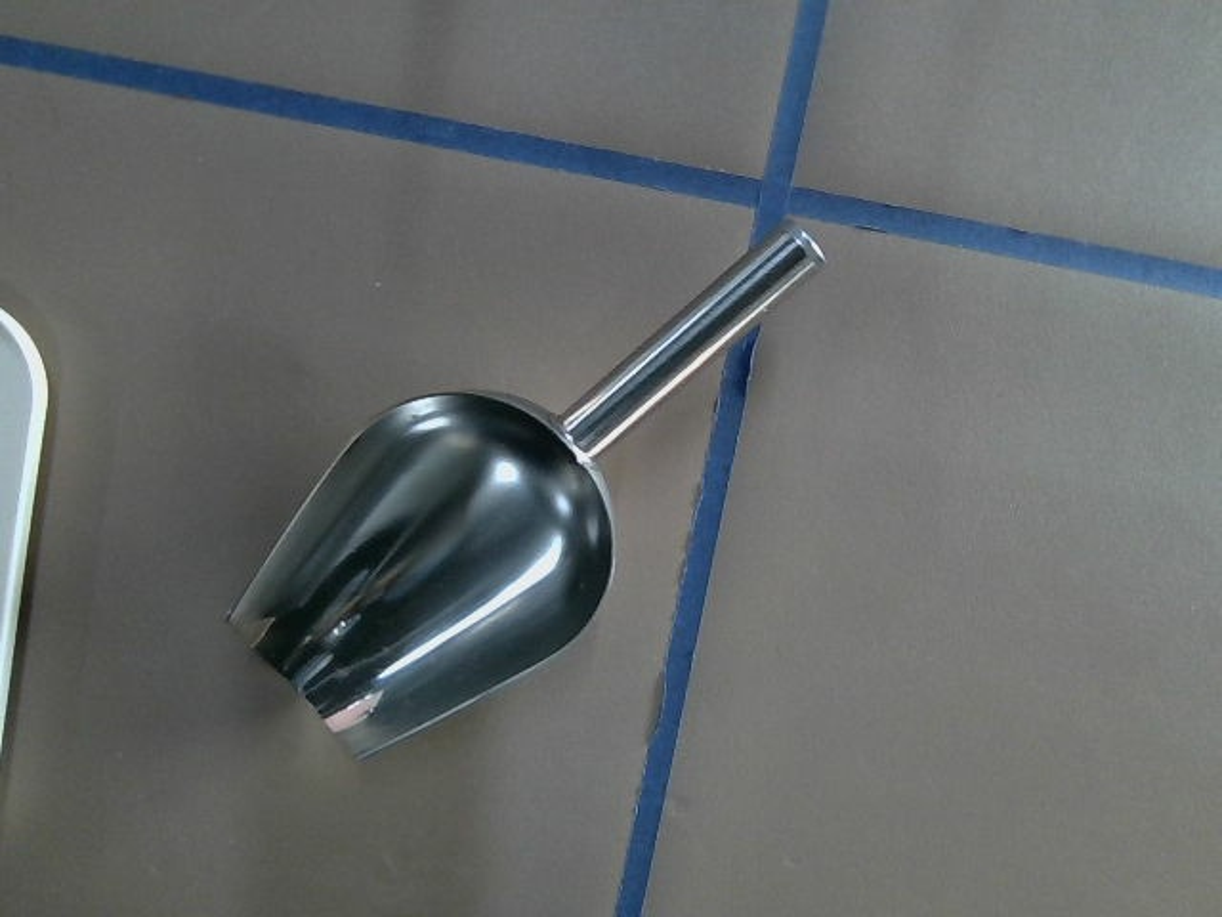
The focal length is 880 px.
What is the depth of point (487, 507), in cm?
29.3
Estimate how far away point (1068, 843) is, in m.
0.340
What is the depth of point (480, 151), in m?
0.315
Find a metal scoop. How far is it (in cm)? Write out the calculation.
Location: (449, 566)
Endpoints: (302, 696), (789, 222)
Span in the image = √((789 - 302)² + (696 - 222)²) = 680 px
Real span ≈ 23.7 cm
Distance from the camera = focal length × real span / span in the image = 880 × 23.7 / 680 = 30.7 cm
